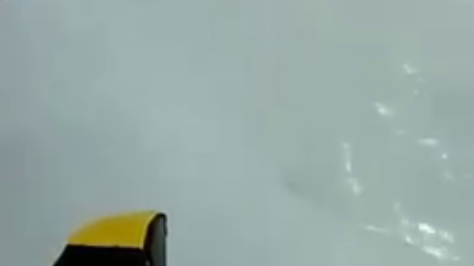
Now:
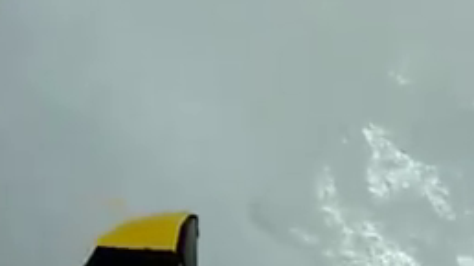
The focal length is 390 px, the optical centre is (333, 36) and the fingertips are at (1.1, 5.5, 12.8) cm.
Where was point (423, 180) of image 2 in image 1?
[429, 164]
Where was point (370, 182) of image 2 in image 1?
[381, 166]
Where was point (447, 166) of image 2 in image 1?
[450, 151]
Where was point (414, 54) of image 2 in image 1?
[415, 52]
